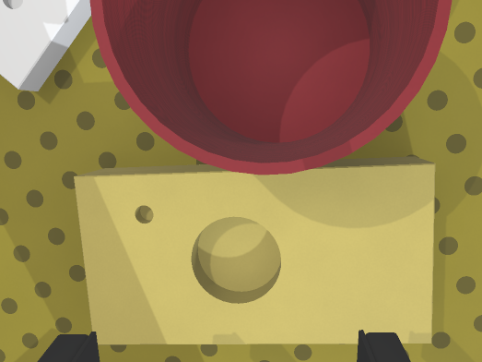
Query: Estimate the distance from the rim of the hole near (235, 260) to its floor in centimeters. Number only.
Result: 1.2
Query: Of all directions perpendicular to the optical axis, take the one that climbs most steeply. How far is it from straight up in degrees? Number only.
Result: 78
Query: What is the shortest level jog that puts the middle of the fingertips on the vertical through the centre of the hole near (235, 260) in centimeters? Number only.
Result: 0.7
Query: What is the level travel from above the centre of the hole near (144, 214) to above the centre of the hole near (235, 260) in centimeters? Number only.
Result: 4.2
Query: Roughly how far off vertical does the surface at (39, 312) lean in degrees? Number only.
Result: 90
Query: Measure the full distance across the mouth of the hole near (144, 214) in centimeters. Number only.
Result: 0.8
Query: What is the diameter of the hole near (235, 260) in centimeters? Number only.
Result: 3.7
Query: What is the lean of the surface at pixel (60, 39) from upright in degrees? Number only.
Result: 0
